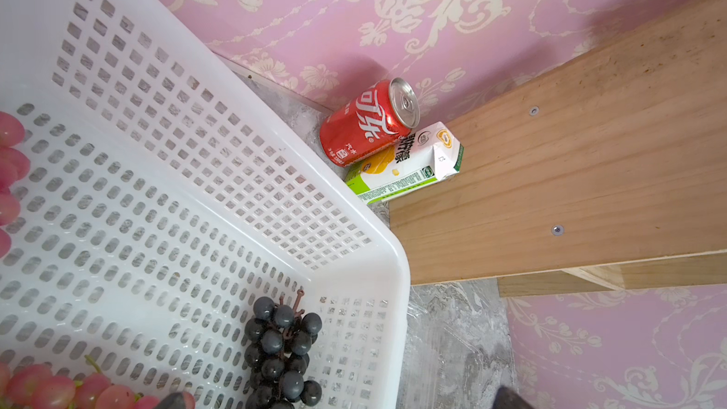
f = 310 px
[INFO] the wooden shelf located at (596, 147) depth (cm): 30
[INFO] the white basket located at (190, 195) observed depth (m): 0.27
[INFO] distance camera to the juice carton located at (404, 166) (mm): 354
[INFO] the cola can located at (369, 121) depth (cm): 34
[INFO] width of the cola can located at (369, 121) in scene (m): 0.06
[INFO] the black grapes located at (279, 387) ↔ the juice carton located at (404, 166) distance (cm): 24
